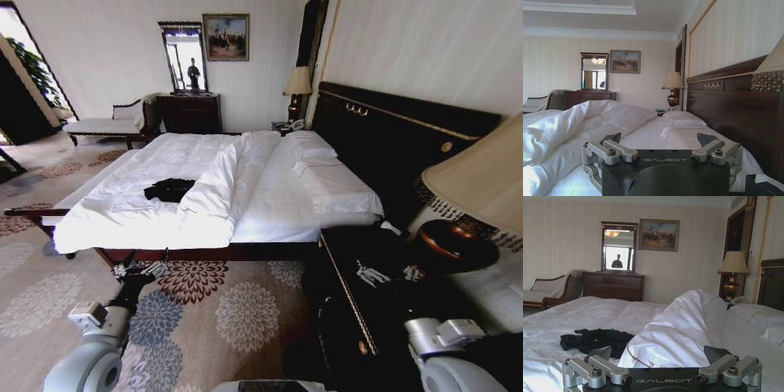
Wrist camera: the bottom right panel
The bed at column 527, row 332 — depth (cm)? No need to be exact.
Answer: 104 centimeters
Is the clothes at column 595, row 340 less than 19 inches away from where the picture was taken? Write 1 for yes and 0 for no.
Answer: 0
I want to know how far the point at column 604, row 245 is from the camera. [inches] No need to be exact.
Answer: 165 inches
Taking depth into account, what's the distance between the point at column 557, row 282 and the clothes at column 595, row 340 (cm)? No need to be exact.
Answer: 365 centimeters
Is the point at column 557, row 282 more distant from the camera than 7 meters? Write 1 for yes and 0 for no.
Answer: 0
